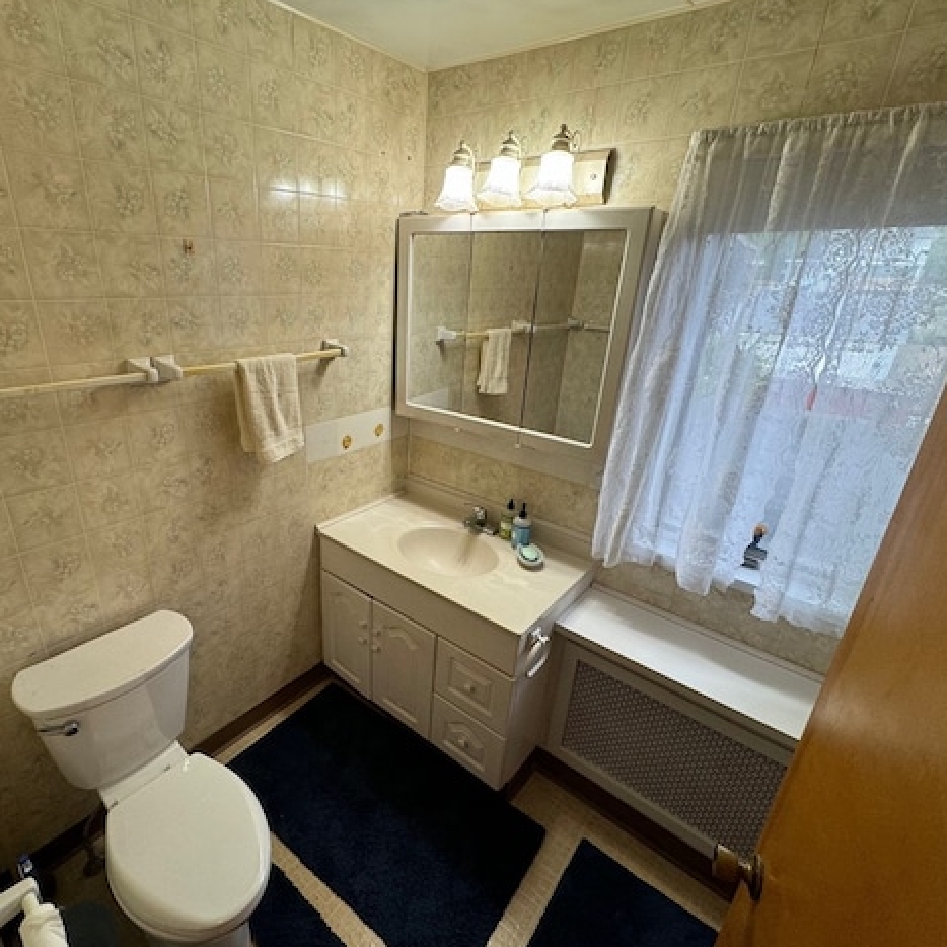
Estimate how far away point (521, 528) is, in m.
1.846
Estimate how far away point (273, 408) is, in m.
1.544
